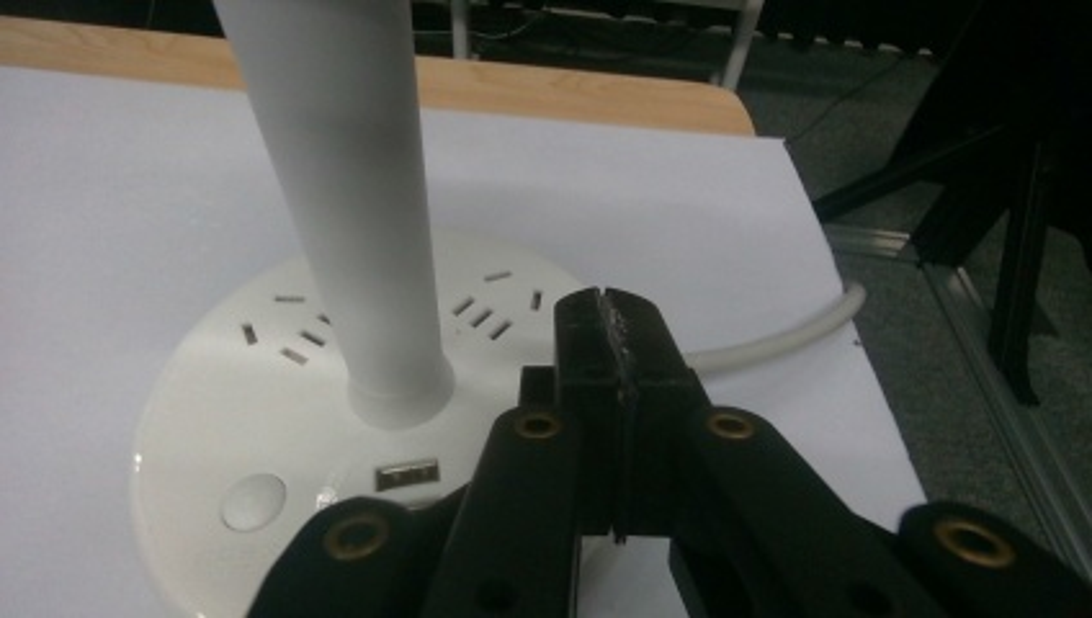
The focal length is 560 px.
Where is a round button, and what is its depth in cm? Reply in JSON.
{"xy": [253, 503], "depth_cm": 11.3}
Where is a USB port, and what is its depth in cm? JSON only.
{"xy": [405, 477], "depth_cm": 11.9}
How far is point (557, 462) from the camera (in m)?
0.065
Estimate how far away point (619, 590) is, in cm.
13.3
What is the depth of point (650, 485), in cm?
7.8
